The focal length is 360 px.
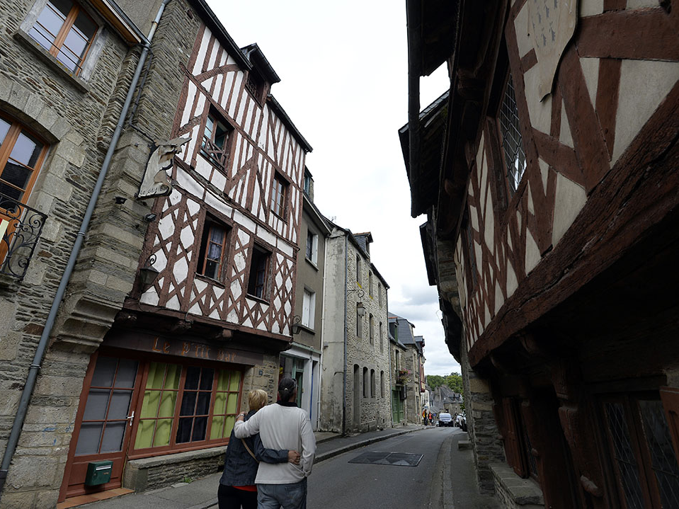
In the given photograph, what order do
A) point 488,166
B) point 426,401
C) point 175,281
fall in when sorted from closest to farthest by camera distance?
1. point 488,166
2. point 175,281
3. point 426,401

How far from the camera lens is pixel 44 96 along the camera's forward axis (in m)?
5.07

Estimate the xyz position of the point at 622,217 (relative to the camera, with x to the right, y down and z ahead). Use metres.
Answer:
(0.94, -0.12, 1.19)

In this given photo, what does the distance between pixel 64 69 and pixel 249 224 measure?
13.7ft

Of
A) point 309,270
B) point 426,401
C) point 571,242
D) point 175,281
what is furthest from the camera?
point 426,401

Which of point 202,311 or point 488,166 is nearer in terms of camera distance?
point 488,166

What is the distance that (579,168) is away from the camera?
5.29 feet

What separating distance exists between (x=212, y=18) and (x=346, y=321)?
10584mm

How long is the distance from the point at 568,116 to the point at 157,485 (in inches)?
282

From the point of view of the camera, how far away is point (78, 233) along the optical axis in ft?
17.3

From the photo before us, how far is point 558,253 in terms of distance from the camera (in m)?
1.76

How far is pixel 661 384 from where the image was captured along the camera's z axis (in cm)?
172

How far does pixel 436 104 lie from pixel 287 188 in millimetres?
5693

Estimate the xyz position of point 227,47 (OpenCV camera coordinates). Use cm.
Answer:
(-261, -483, 848)

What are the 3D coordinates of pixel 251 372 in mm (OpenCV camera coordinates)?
(-1964, 2646, 8111)

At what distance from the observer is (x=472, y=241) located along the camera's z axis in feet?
15.7

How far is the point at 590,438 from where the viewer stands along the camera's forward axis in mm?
2449

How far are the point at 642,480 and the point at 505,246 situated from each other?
1702mm

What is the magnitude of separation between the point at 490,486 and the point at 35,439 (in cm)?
644

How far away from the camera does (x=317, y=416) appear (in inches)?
498

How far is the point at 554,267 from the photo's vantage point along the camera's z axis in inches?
71.4

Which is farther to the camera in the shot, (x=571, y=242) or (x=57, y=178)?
(x=57, y=178)
